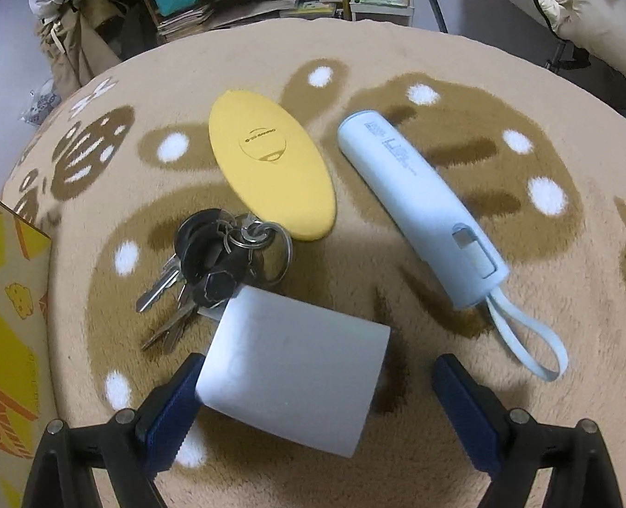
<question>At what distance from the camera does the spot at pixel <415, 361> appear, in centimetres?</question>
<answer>roughly 11 cm</answer>
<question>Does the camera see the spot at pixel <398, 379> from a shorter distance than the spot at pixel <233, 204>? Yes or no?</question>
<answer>yes</answer>
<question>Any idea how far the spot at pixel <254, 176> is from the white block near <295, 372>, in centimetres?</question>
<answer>roughly 10 cm</answer>
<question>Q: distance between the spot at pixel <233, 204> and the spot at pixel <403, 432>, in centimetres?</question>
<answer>roughly 14 cm</answer>
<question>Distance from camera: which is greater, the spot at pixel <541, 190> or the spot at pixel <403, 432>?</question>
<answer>the spot at pixel <541, 190></answer>
